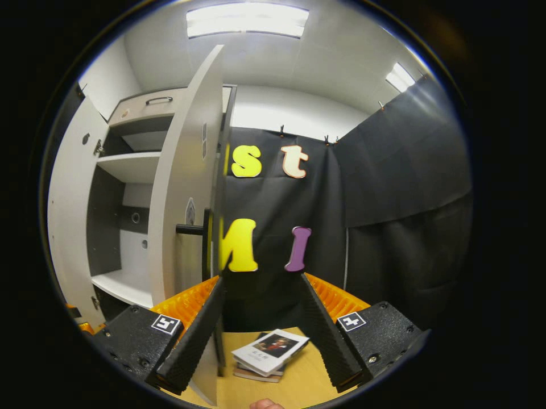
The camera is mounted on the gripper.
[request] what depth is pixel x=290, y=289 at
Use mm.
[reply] Roughly 948 mm.
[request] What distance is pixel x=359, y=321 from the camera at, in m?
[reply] Roughly 0.060 m.
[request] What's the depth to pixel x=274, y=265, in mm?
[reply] Roughly 950 mm.
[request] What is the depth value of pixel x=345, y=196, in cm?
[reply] Roughly 116.2 cm.
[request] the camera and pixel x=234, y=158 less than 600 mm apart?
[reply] No.
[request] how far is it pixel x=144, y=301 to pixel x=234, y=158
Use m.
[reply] Roughly 0.952 m.
